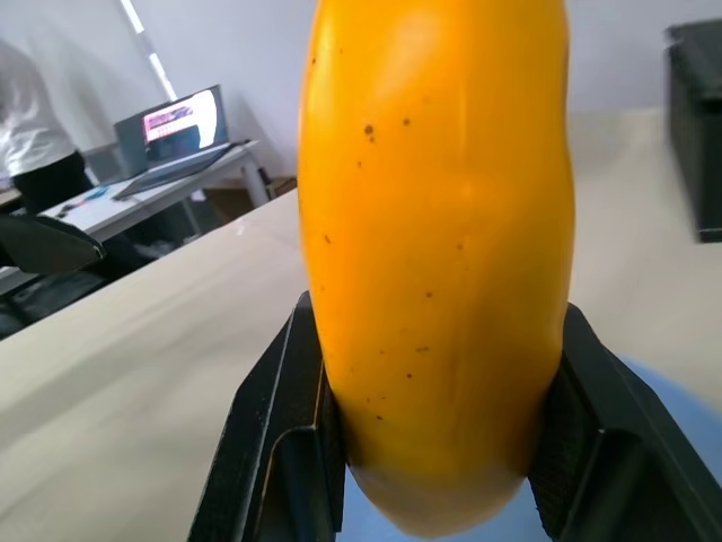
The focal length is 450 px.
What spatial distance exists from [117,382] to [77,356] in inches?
4.39

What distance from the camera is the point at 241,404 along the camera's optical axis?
59mm

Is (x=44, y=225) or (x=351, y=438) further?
(x=44, y=225)

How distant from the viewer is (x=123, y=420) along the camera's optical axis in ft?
1.061

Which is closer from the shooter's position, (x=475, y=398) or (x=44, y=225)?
(x=475, y=398)

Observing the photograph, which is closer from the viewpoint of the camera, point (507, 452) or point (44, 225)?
point (507, 452)

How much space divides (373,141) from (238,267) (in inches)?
19.12

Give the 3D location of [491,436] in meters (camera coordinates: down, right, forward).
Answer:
(0.023, 0.019, 0.061)

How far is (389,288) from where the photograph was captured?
2.11 inches

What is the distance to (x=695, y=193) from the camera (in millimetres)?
289

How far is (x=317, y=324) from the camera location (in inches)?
2.40

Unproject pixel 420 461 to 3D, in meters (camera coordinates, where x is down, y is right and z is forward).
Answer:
(0.027, 0.009, 0.063)

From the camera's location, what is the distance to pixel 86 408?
35.6cm

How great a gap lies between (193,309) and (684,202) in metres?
0.432

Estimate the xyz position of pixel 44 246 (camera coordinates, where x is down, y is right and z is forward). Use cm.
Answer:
(-0.9, -12.2, 17.4)

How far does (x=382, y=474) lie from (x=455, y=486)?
0.43 inches

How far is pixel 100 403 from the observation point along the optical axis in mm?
354

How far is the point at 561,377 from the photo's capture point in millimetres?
59

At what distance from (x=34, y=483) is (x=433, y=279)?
1.175 ft

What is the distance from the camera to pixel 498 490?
7.0cm

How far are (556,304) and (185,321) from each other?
42.9cm
